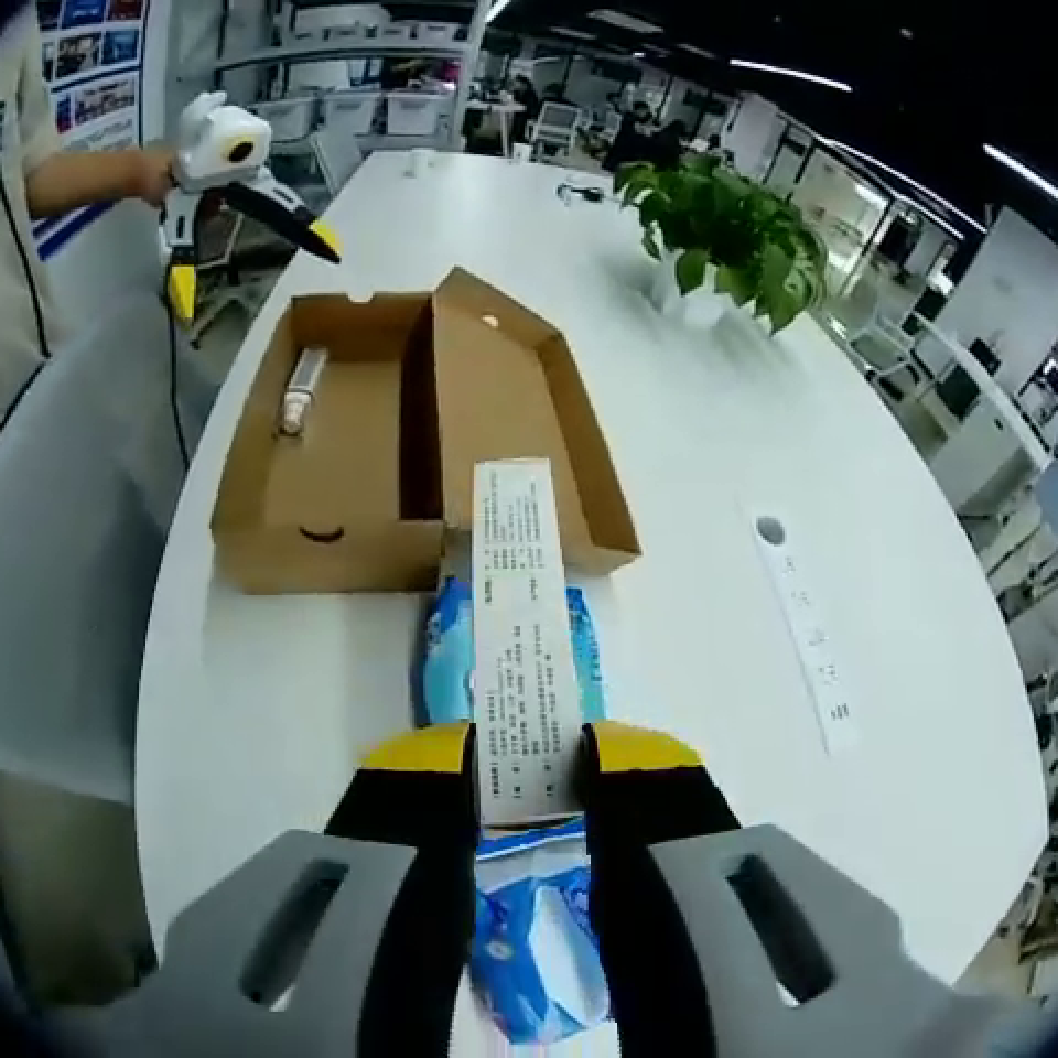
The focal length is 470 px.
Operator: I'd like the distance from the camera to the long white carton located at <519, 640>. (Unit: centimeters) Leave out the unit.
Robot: 12.4
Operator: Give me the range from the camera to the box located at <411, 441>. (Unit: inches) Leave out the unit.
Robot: 16.6
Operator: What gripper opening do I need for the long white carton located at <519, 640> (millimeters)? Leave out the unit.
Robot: 26
